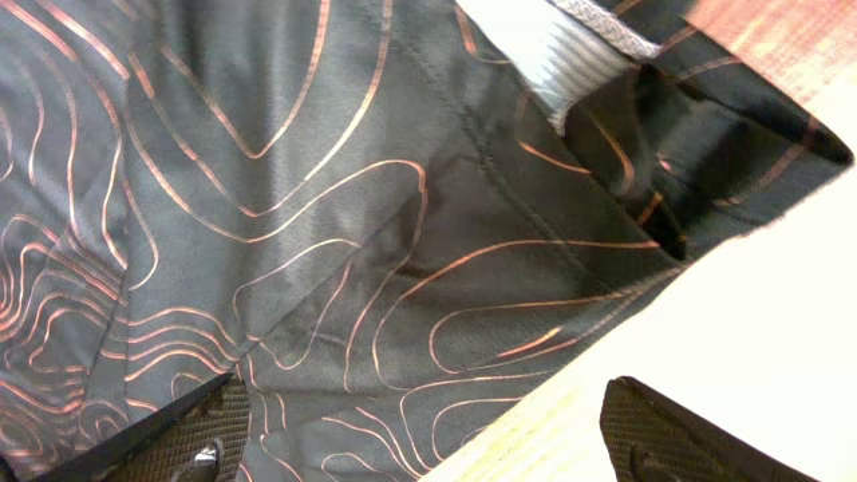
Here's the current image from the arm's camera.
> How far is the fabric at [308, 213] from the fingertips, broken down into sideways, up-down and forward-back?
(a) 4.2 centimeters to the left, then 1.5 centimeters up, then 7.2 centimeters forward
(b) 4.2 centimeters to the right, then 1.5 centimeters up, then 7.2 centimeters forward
(a)
